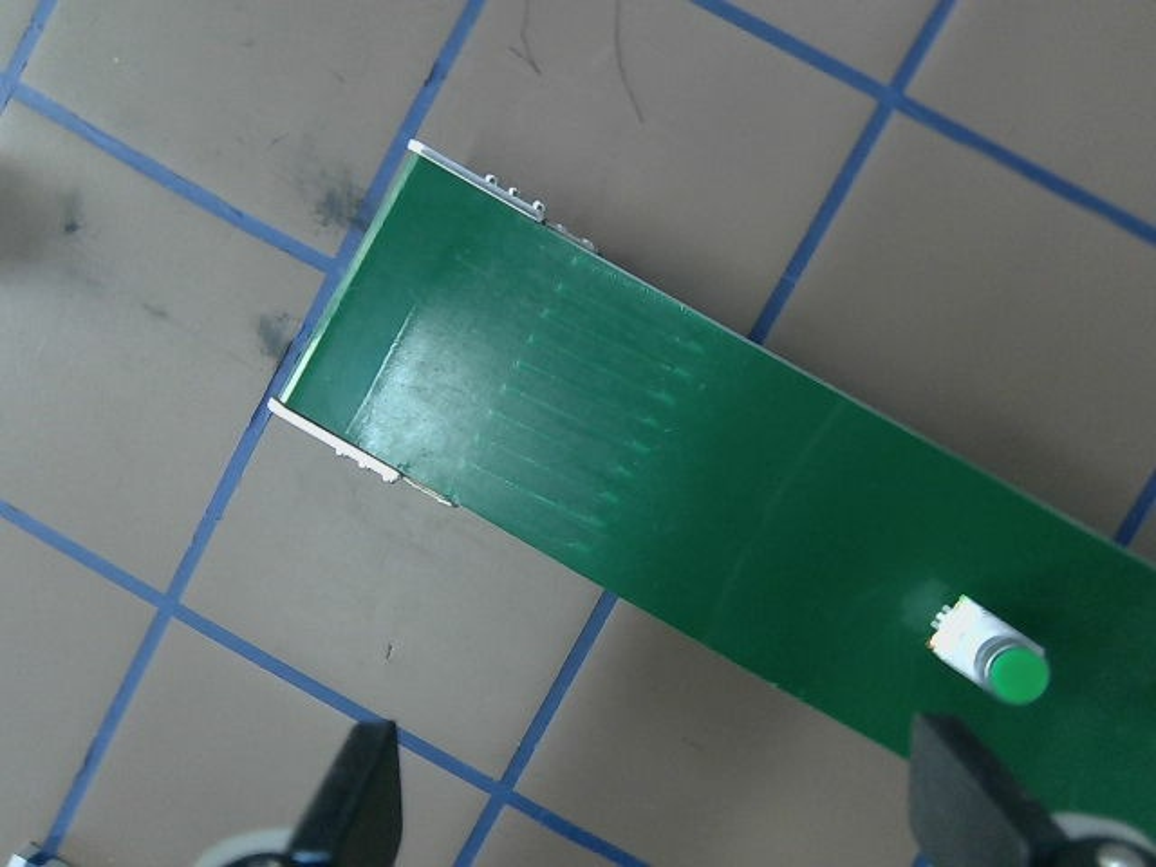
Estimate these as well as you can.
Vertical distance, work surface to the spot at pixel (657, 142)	0.0 in
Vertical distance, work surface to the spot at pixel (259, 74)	0.0 in
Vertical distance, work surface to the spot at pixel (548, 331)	2.7 in
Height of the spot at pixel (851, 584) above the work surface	2.6 in
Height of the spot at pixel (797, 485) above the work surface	2.7 in
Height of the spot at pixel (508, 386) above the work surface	2.7 in
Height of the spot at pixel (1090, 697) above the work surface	2.6 in
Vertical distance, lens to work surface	19.7 in
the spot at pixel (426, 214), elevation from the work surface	2.7 in
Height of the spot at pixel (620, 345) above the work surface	2.7 in
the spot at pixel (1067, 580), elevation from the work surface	2.6 in
